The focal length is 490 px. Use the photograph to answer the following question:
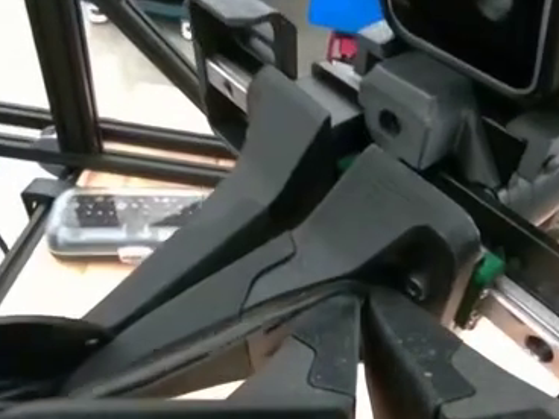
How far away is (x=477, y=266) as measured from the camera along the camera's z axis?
9.1cm

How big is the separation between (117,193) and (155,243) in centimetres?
7.0

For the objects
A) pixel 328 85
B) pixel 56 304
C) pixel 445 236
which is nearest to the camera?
pixel 445 236

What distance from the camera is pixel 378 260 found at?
8.7 cm

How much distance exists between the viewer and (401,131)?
98mm

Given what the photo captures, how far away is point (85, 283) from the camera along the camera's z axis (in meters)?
0.448

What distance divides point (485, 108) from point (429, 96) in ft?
0.049

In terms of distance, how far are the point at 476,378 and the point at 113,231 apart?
43.1cm

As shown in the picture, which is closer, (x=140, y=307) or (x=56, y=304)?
(x=140, y=307)

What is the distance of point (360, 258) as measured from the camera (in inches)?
3.44

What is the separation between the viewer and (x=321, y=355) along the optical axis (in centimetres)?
6.8

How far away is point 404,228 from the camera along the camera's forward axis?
0.084 metres

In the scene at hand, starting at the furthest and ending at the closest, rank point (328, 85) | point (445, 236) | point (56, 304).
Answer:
1. point (56, 304)
2. point (328, 85)
3. point (445, 236)

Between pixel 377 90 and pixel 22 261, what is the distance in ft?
1.452

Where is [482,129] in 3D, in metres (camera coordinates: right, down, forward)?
(0.042, -0.017, 0.099)

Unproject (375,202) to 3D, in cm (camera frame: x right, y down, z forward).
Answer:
(1.8, -0.1, 8.9)

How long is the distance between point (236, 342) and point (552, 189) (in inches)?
3.04

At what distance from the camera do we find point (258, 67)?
148mm

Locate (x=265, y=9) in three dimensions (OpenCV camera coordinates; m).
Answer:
(-0.004, -0.058, 0.143)

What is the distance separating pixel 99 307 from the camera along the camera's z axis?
3.62 inches

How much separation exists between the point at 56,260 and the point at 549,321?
45.1cm

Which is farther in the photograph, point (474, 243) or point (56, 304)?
point (56, 304)
